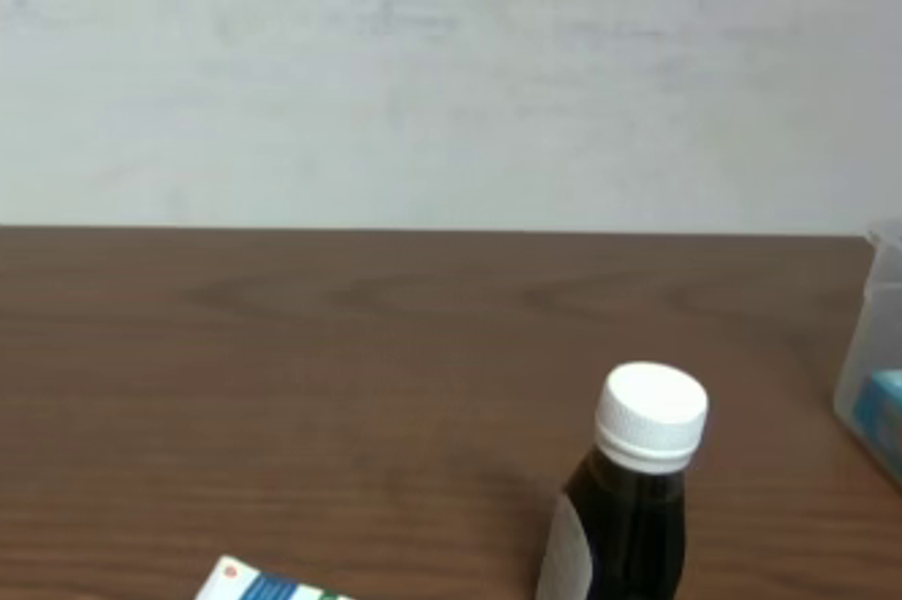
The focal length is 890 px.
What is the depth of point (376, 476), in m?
0.393
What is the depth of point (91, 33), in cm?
54.8
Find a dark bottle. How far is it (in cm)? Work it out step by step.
Pixel: (612, 555)
Edge pixels: (556, 514), (683, 544)
Size in the image = sqrt((683 - 556)**2 + (544 - 514)**2) = 130 px
Physical size ~ 3.9 cm
Distance = focal length * physical size / size in the image = 890 * 3.9 / 130 = 26.7 cm
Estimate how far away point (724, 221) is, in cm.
63.8
